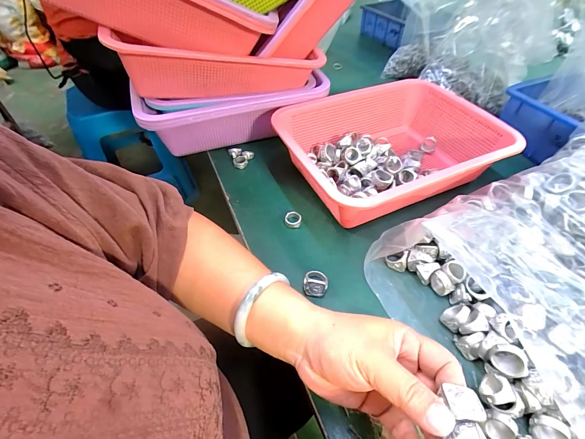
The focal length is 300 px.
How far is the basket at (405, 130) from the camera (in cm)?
44.7
